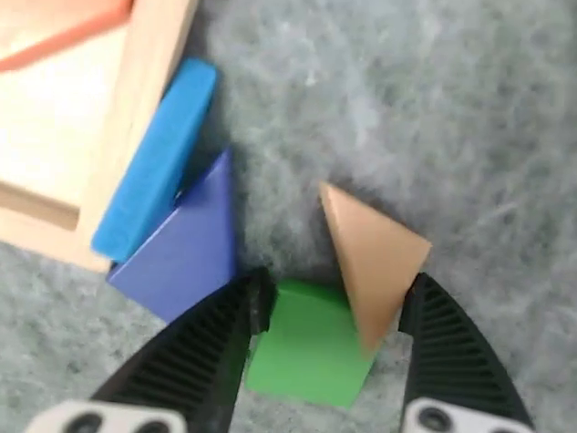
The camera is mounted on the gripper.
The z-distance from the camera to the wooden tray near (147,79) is 9.5 cm.
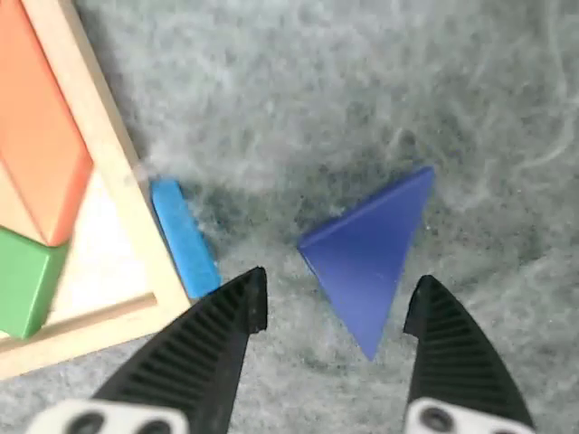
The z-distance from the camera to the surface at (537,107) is 12.2 cm.
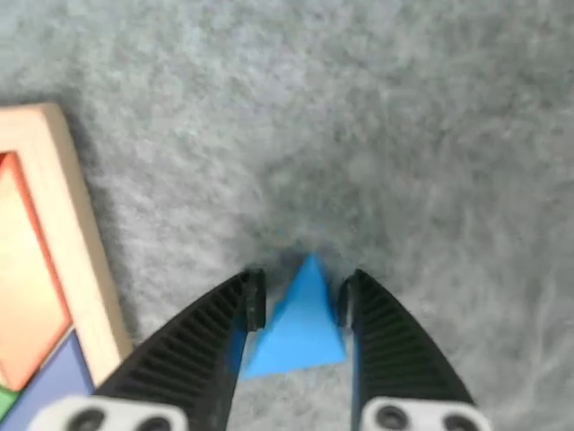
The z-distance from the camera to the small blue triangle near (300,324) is 11.8 cm.
